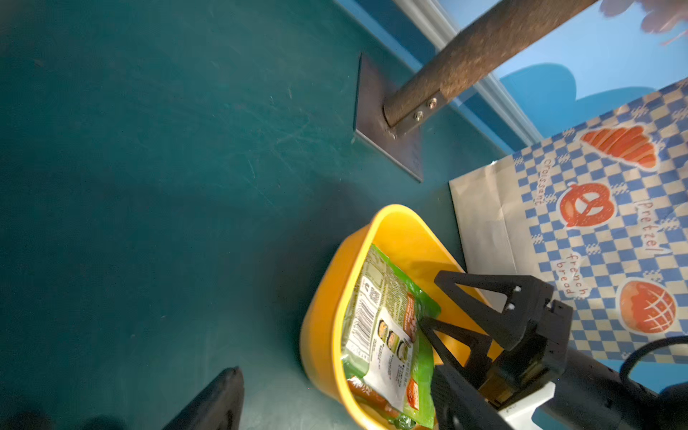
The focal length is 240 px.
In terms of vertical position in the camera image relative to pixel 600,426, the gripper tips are further up.
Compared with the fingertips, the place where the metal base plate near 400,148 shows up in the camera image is higher.
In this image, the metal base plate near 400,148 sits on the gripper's right.
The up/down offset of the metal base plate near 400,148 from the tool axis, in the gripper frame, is 3.1 centimetres up.
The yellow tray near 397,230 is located 14.3 centimetres from the end effector's fingertips.
